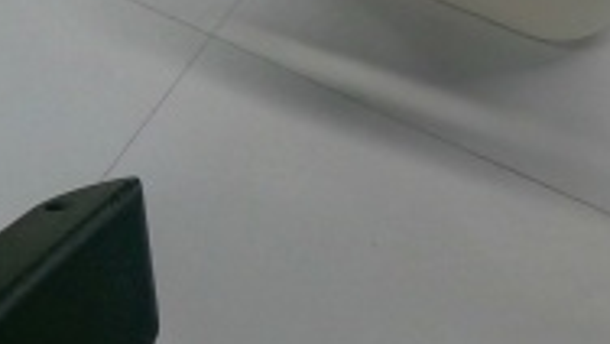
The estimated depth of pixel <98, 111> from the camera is 19.2 cm.
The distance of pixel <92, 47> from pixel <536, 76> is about 11.9 cm.
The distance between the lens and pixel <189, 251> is 17.2 cm.
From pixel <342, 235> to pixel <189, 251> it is 3.6 cm.
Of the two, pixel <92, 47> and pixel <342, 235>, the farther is pixel <92, 47>.
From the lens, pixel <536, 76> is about 17.3 cm away.
